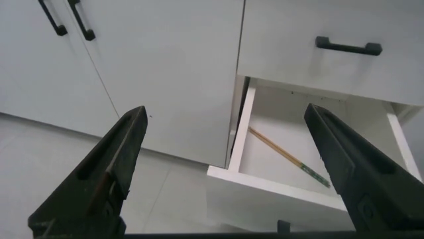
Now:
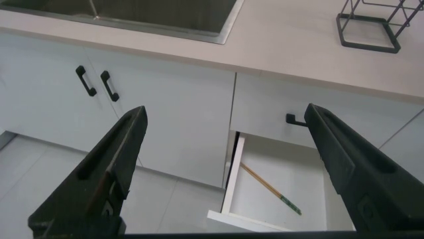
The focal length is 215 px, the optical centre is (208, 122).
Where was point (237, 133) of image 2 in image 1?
[246, 80]
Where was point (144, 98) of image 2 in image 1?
[124, 29]
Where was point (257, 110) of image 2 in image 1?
[274, 28]
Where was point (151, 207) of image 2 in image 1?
[141, 193]
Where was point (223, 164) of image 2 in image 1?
[227, 132]
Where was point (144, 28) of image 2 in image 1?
out of view
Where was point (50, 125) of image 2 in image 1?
[21, 94]
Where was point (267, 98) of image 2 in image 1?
[290, 2]
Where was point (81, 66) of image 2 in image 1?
out of view
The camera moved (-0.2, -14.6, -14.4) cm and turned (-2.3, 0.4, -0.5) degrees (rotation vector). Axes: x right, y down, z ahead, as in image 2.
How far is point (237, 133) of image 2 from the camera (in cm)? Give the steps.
Same point in image 1: (246, 80)
Lens distortion: small
Without the rotation = (246, 80) rotated by (2.3, -0.4, 0.5) degrees = (245, 71)
Parallax in y = 71 − 133 = -62 px
Pixels from centre = 71 − 122 = -51 px
Depth = (focal length × move down − pixels from centre × move ahead) / parallax = (215 × (-14.6) − (-51) × (-14.4)) / (-62) = (-3139 − 734.4) / (-62) = -3873.4 / (-62) = 62.5 cm
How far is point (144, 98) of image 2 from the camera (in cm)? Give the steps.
Same point in image 1: (124, 29)
Lens distortion: small
Without the rotation = (124, 29) rotated by (2.3, -0.4, 0.5) degrees = (122, 18)
Parallax in y = 18 − 98 = -80 px
Pixels from centre = 18 − 122 = -104 px
Depth = (focal length × move down − pixels from centre × move ahead) / parallax = (215 × (-14.6) − (-104) × (-14.4)) / (-80) = (-3139 − 1497.6) / (-80) = -4636.6 / (-80) = 58.0 cm
